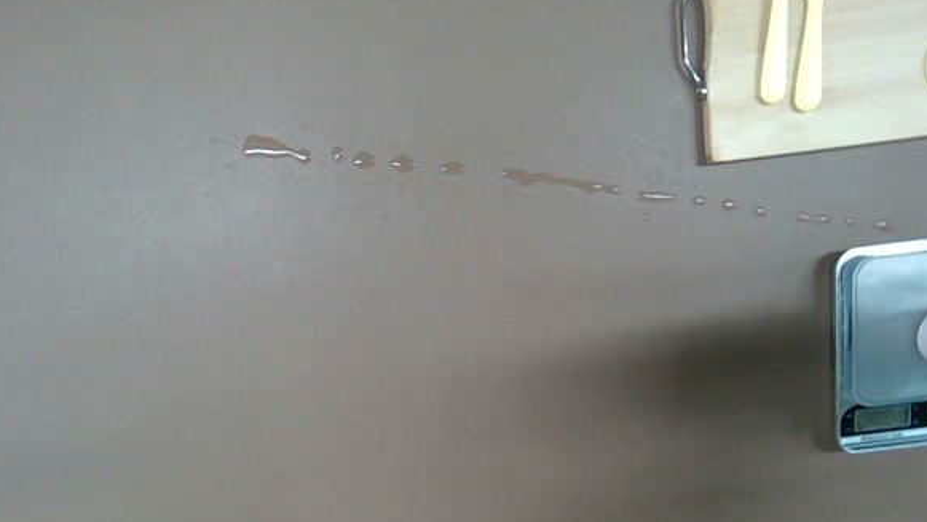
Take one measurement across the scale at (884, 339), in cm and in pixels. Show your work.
True size ≈ 20.4 cm
Edges: (884, 245), (884, 449)
Size in pixels = 449 - 245 = 204 px
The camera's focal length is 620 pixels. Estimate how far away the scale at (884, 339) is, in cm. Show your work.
Distance from the camera = focal length * true size / size in pixels = 620 * 20.4 / 204 = 62.0 cm
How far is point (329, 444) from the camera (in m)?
0.631
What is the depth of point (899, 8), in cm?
54.1
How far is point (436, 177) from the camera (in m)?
0.583
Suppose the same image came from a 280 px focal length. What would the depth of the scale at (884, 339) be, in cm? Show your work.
Distance from the camera = focal length * true size / size in pixels = 280 * 20.4 / 204 = 28.0 cm
